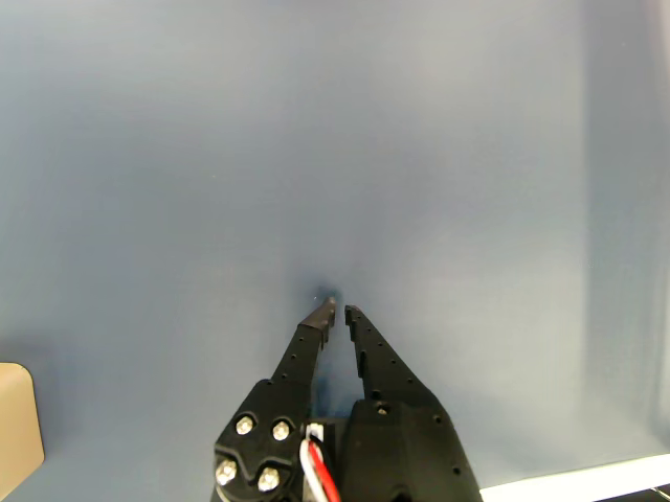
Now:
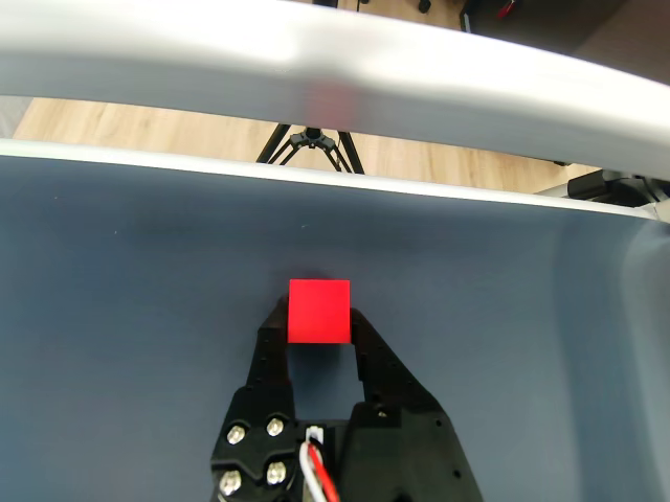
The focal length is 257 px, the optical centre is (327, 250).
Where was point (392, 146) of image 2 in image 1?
out of view
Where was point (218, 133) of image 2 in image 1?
out of view
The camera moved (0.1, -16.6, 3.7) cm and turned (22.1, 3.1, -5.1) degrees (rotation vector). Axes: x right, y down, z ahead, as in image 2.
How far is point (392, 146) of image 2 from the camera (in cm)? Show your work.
Match in image 1: out of view, so can't triangulate
Depth by eye ≈ 96.3 cm
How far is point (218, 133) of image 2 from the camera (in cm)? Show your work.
Match in image 1: out of view, so can't triangulate
Depth by eye ≈ 82.0 cm
